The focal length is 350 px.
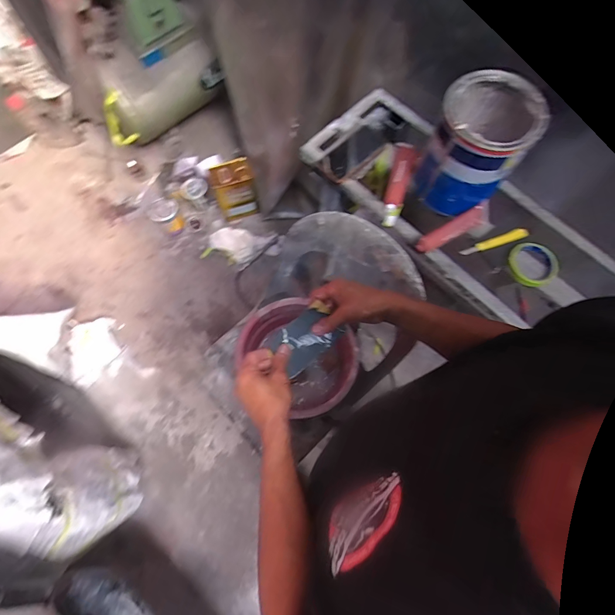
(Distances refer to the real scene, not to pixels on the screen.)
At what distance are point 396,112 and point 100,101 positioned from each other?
1205mm

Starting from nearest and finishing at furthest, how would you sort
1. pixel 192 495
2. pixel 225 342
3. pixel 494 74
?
1. pixel 494 74
2. pixel 225 342
3. pixel 192 495

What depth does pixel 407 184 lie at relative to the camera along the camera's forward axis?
2.615 ft

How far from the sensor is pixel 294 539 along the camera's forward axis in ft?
1.26

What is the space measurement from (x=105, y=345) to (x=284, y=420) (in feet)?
4.27

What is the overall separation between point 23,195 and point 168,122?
81.2cm

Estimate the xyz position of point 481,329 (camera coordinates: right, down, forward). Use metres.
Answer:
(0.245, 0.031, 0.498)

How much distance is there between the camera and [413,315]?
52.0cm

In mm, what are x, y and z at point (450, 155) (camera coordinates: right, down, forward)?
(250, -266, 621)

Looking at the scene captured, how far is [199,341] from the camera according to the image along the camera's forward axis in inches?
59.42

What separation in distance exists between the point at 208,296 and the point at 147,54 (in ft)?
3.25

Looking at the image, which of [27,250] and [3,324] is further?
[27,250]

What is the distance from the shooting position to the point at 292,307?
885 millimetres

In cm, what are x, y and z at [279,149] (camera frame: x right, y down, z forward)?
(-10.6, -60.4, 135.7)

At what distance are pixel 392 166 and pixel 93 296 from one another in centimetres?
135.0

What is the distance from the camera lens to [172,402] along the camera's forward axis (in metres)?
1.43

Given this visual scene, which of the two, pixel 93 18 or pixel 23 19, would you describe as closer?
pixel 93 18

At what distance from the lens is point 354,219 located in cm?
75.1

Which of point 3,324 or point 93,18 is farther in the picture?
point 93,18

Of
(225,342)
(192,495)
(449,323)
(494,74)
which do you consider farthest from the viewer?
(192,495)

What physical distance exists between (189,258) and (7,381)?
80.3 centimetres

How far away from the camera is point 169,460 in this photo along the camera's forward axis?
134.3 cm

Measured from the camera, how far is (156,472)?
1321 mm
